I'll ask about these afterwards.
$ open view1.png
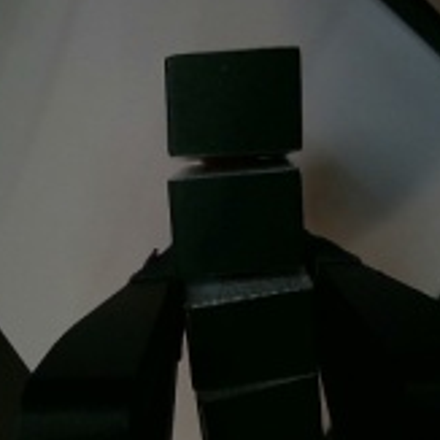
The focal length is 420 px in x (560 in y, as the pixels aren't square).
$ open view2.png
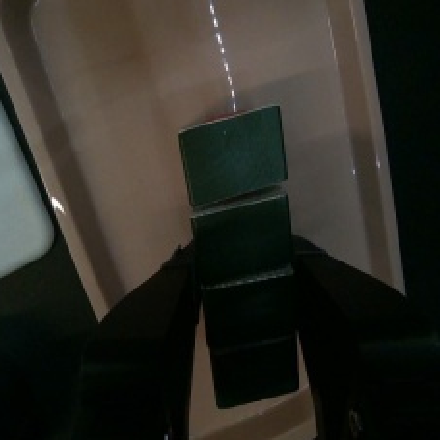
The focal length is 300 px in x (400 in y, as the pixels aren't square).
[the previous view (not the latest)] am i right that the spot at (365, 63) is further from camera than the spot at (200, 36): no
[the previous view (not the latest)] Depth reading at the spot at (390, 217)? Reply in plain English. 19.5 centimeters.
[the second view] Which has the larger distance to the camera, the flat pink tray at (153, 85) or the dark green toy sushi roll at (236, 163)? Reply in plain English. The flat pink tray, it's more distant.
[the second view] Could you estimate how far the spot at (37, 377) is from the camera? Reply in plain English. Close to 15.5 centimeters.
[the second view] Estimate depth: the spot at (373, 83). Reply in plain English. About 14.5 centimeters.
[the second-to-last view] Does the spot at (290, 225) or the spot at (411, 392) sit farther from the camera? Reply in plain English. The spot at (290, 225), by depth.
